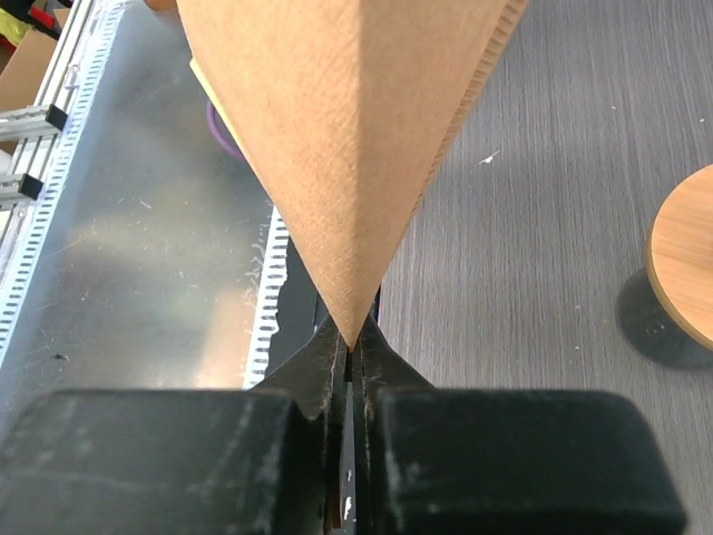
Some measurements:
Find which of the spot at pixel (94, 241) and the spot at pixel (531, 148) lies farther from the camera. the spot at pixel (94, 241)
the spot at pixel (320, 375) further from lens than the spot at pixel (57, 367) no
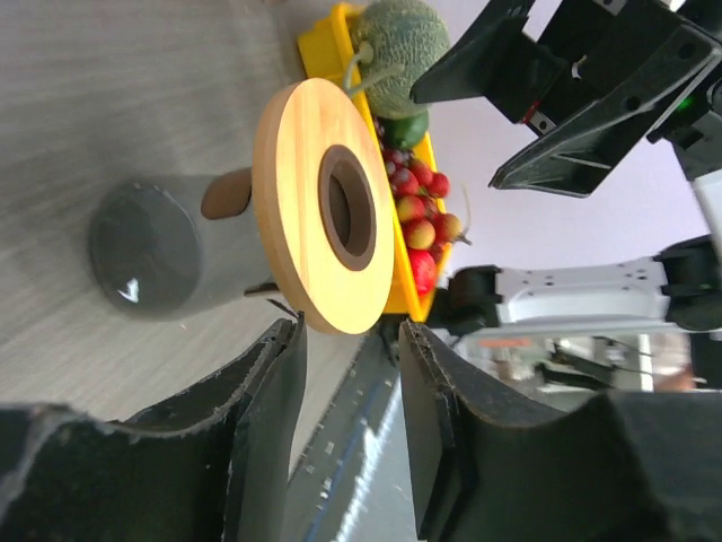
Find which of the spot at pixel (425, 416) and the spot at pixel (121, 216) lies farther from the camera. the spot at pixel (121, 216)
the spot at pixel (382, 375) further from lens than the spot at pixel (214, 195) yes
